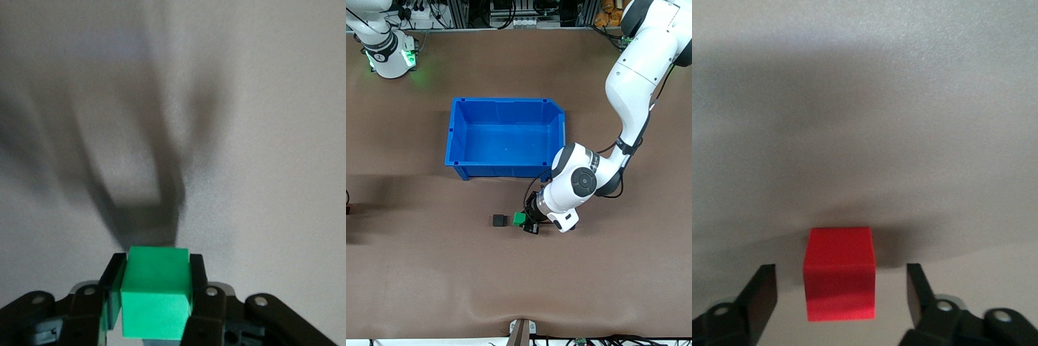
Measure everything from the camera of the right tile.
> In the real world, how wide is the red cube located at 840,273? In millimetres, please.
~35 millimetres
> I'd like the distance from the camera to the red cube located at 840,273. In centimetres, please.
~14.1 centimetres
